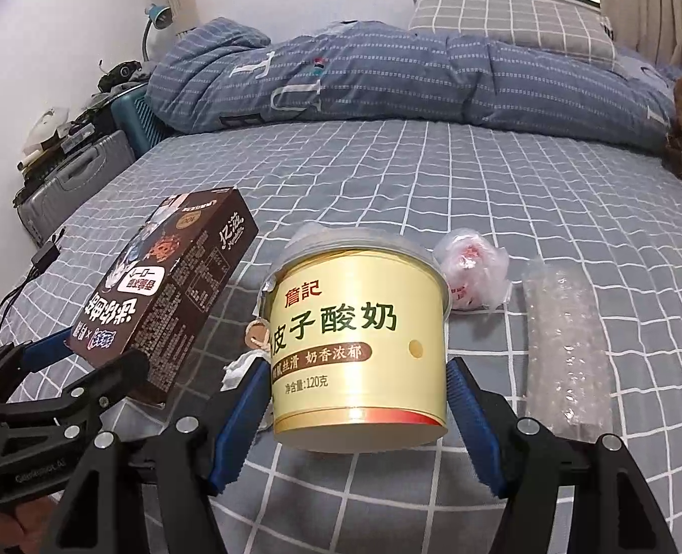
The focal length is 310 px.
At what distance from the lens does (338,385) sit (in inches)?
3.49

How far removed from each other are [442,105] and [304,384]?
68.7 centimetres

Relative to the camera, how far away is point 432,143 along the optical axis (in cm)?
53.3

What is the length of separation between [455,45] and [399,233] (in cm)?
54.7

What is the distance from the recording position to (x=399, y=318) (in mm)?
100

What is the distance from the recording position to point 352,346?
0.09 meters

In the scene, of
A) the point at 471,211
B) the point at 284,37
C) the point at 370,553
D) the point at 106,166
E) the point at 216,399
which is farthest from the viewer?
the point at 284,37

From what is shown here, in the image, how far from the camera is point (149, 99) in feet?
2.58

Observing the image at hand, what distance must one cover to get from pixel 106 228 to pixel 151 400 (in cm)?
51.0

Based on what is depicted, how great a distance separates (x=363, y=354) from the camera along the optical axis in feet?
0.30

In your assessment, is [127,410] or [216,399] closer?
[216,399]

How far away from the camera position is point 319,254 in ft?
0.37

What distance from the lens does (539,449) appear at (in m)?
0.06

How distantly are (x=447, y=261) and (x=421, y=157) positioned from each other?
13.34 inches

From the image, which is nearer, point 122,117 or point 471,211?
point 471,211

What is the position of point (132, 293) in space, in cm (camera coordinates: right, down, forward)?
(-12.1, 0.9, 15.1)

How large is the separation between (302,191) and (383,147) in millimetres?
204

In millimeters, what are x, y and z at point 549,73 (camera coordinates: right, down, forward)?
(446, -455, 456)

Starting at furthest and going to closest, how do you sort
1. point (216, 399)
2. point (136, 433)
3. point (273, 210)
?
point (273, 210) > point (136, 433) > point (216, 399)

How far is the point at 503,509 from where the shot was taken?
0.12 meters

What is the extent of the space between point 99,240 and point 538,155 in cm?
82.6

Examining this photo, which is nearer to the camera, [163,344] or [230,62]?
[163,344]

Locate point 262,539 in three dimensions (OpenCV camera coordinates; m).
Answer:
(-0.048, 0.148, 0.125)
